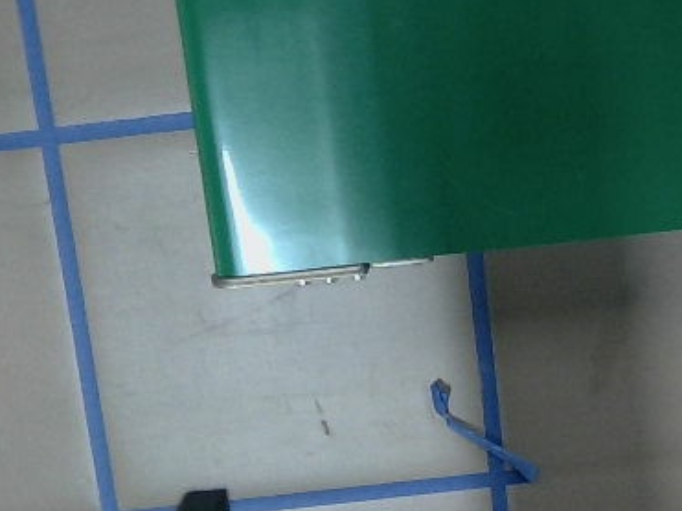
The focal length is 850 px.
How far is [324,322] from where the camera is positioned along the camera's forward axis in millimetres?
521

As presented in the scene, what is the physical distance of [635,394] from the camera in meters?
0.514

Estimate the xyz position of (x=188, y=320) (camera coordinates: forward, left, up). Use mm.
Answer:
(528, 90, -38)

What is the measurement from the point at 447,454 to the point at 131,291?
0.708ft

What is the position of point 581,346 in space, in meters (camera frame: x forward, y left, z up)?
(0.510, -0.146, -0.056)

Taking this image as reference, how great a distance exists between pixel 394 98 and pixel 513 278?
149 mm

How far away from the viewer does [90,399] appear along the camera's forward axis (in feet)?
1.783

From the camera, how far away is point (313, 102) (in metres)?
0.421

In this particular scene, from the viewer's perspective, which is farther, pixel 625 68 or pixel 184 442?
pixel 184 442

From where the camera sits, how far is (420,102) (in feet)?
1.365

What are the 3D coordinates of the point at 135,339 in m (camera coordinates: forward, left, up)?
(0.533, 0.122, -0.049)

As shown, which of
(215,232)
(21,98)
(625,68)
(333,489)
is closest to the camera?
(625,68)

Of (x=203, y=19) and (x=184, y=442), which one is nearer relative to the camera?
(x=203, y=19)

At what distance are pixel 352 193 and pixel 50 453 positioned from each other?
0.267 meters

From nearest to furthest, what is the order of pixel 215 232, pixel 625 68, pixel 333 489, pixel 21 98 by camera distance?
pixel 625 68 → pixel 215 232 → pixel 21 98 → pixel 333 489

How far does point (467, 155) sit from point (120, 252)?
0.224 meters

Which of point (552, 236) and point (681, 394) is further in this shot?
point (681, 394)

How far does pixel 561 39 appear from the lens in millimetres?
404

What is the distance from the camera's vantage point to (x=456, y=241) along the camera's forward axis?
42.9 cm

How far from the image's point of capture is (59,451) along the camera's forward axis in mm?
552

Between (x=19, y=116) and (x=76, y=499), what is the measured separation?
9.30 inches

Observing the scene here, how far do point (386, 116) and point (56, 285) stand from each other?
23.7 centimetres

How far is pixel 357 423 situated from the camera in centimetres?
53.3
